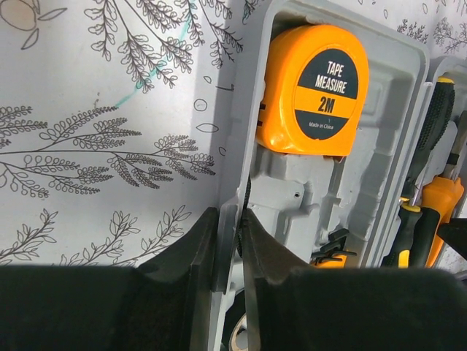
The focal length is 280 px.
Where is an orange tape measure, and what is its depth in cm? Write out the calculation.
Location: (314, 91)
Edge pixels: (304, 154), (325, 25)
Size in the image = √((325 − 304)² + (154 − 25)²) = 131 px
Physical size ≈ 5.5 cm
Depth = focal length × physical size ÷ size in the image = 280 × 5.5 ÷ 131 = 11.8 cm
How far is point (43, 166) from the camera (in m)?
0.105
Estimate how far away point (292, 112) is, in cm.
12.2
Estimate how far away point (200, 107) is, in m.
0.129
